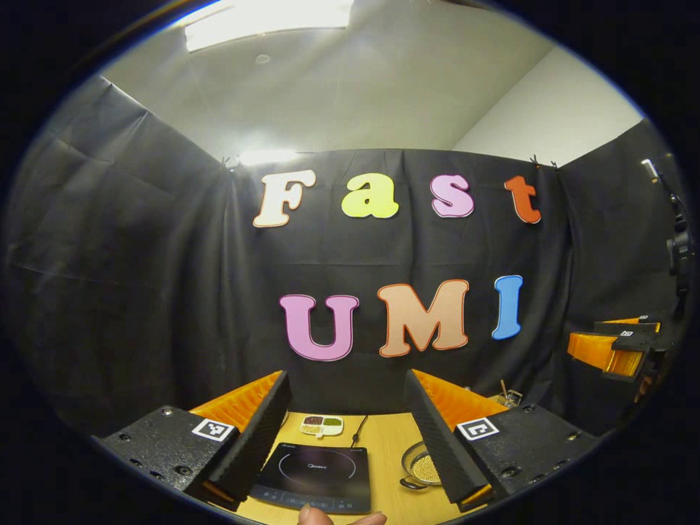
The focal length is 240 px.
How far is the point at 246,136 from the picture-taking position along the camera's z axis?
3.792 feet

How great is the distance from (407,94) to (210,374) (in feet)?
6.411

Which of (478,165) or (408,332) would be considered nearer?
(408,332)

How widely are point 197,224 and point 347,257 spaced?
2.105ft

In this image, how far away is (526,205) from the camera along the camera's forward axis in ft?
2.680

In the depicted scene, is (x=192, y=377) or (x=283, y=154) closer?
(x=192, y=377)

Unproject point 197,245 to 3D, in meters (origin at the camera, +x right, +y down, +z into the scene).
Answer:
(-0.612, -0.080, 0.793)

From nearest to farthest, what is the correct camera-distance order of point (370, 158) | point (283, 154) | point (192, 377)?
point (192, 377)
point (370, 158)
point (283, 154)

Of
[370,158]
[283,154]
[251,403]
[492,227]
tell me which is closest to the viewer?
[251,403]

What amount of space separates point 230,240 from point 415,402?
3.249ft

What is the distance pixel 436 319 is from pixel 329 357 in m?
0.415

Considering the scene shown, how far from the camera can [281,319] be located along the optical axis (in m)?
0.829

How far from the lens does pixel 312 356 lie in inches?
31.10

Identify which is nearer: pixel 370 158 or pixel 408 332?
pixel 408 332

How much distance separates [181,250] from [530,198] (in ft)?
4.985

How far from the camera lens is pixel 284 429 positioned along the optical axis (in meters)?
0.606

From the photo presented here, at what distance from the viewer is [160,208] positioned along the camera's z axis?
609 millimetres

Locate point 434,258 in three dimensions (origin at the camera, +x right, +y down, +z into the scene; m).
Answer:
(0.311, -0.017, 0.812)

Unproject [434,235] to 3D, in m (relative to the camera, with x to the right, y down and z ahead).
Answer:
(0.317, -0.117, 0.831)

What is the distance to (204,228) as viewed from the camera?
84.0 centimetres

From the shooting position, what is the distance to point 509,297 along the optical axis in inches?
30.15

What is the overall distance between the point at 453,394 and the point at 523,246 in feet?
3.241

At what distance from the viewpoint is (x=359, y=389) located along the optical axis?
0.762m
